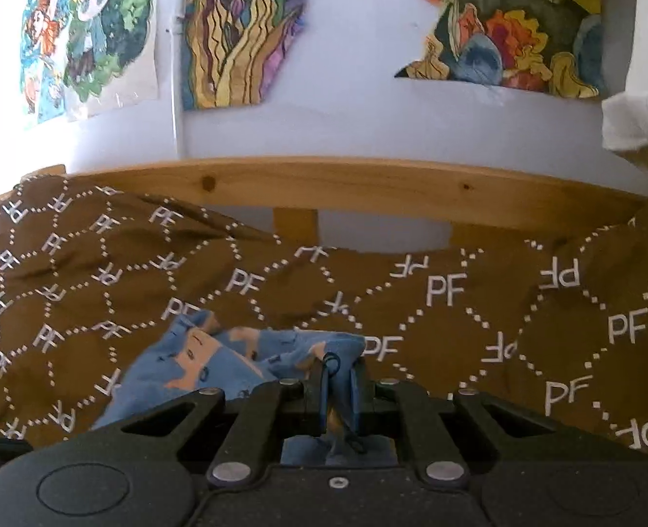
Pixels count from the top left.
* **distance the bed located at [375, 182] to the point at [180, 113]:** 30.8 cm
* **farther target (the point at [126, 109], the bed located at [375, 182]):** the point at [126, 109]
* **depth of the point at [483, 99]:** 34.1 cm
